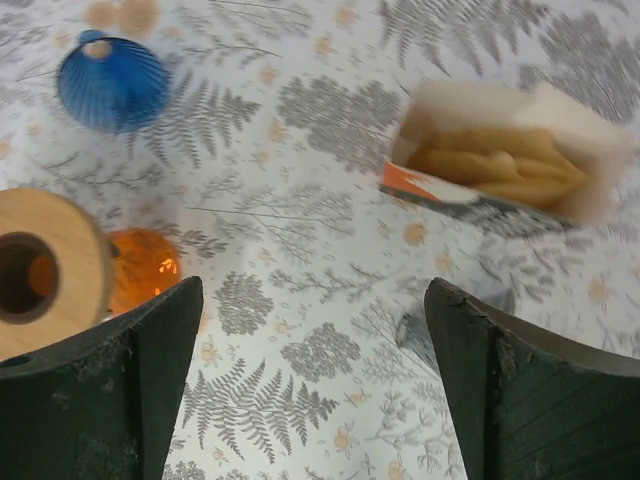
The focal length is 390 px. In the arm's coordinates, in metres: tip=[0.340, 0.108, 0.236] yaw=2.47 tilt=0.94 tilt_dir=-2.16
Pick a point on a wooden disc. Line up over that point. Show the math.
Wooden disc: pixel (41, 222)
Going straight down, the gripper lands at: (341, 272)
Gap right in the image: about -0.190 m
Gap up in the image: about 0.037 m
Image right, in the arm's axes = (cos(yaw), sin(yaw)) = (cos(2.47), sin(2.47)) = (-0.783, 0.622)
Image up, in the arm's axes = (-sin(yaw), cos(yaw)) = (-0.622, -0.783)
Move = gap right * image right + gap up * image up = -0.190 * (-0.783, 0.622) + 0.037 * (-0.622, -0.783) = (0.126, -0.147) m
Target = tip + move = (0.340, 0.108) + (0.126, -0.147) = (0.466, -0.039) m
Length of the move = sqrt(0.126^2 + (-0.147)^2) = 0.194 m
Lined up before moving (within 0.02 m)? 0.194 >= 0.02, so no
